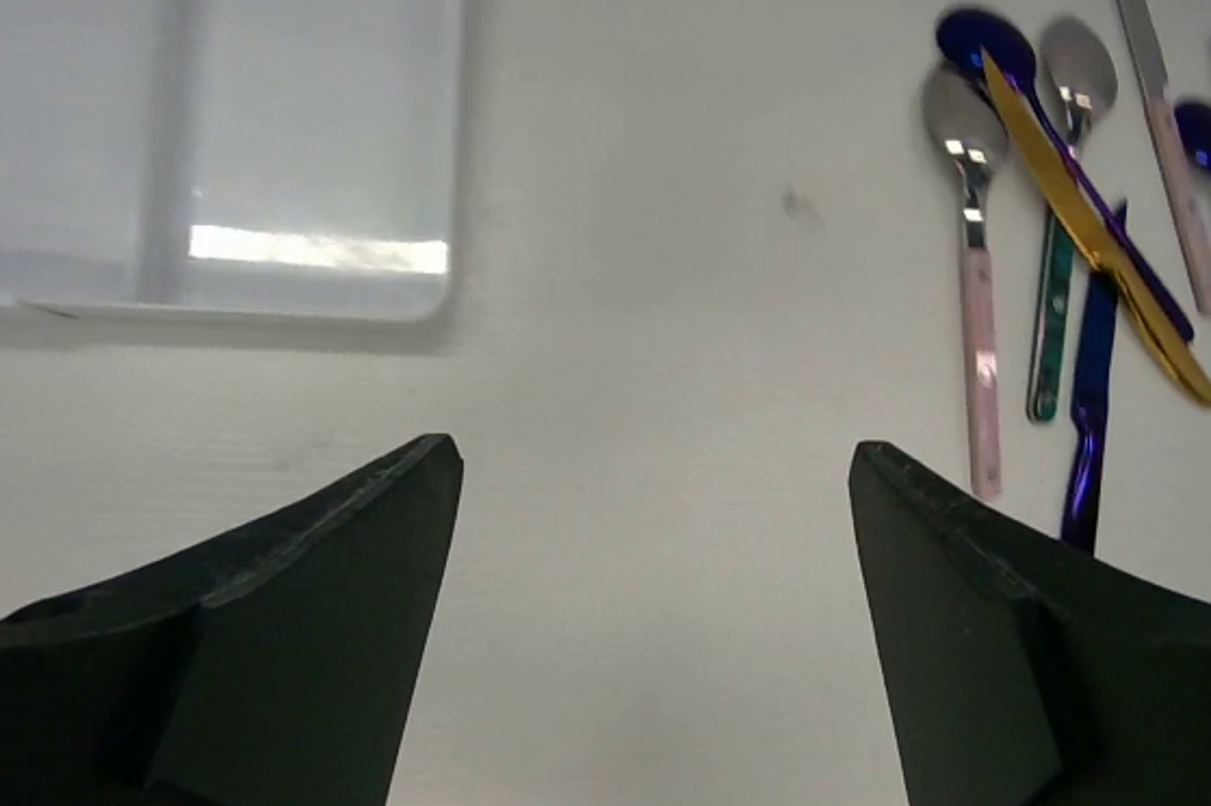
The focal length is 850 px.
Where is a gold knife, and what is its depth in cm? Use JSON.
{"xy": [1079, 222], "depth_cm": 40.7}
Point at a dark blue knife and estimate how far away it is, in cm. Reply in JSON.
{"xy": [1099, 308], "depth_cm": 41.6}
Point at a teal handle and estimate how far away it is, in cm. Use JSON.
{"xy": [1056, 265], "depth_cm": 40.5}
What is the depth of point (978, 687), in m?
0.086
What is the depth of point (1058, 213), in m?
0.405
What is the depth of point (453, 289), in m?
0.339
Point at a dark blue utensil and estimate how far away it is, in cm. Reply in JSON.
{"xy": [969, 31], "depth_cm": 40.5}
